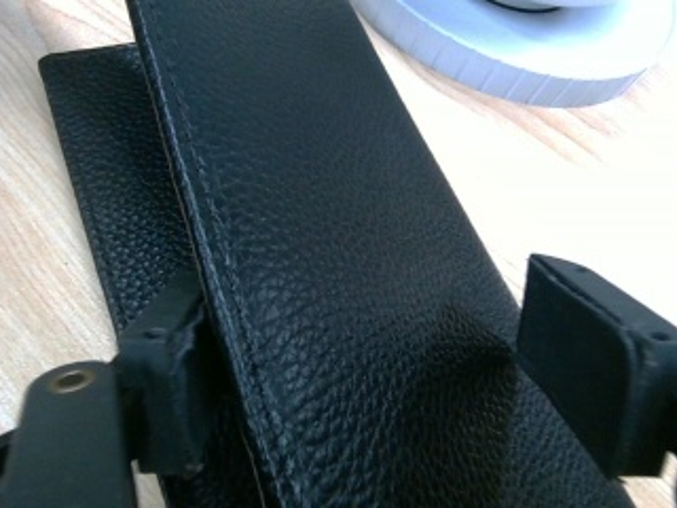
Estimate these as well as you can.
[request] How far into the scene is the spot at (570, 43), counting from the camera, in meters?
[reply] 0.177 meters
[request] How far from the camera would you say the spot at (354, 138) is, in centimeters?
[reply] 10.0 centimeters
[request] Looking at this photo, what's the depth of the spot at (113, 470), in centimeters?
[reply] 4.6 centimeters
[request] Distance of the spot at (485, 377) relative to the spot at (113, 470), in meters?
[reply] 0.064 meters
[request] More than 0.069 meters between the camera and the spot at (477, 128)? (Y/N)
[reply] Y
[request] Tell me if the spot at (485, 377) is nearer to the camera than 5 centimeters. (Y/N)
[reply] N
